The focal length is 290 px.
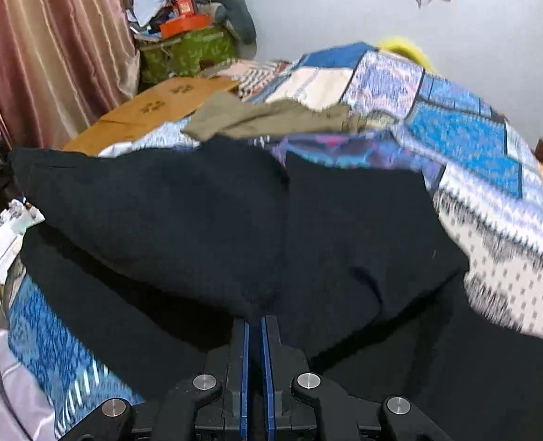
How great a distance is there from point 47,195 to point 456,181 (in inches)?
17.55

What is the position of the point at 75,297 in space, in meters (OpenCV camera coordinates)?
(-0.135, 0.050, 0.161)

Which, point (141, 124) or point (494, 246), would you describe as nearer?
point (494, 246)

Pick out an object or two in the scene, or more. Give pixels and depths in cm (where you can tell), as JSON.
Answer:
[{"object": "black pants", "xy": [212, 221]}, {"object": "green bag", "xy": [189, 53], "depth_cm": 138.9}]

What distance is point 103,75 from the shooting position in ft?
4.529

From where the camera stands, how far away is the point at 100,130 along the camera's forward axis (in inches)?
28.33

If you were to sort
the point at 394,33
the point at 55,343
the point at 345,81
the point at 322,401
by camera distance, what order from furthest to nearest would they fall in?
the point at 394,33
the point at 345,81
the point at 55,343
the point at 322,401

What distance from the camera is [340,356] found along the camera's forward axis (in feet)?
0.467

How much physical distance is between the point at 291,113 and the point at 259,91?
267mm

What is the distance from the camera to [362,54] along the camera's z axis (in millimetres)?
691

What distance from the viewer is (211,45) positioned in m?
1.468

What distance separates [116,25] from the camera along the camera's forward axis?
1315 mm

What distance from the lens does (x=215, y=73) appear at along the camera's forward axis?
1.061 metres

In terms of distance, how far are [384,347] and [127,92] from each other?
1904 mm

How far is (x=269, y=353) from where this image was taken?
83mm

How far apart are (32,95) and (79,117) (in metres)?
0.347

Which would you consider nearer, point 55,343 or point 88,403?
point 88,403

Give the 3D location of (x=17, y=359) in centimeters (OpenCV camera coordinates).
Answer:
(-21.5, 11.0, 15.1)
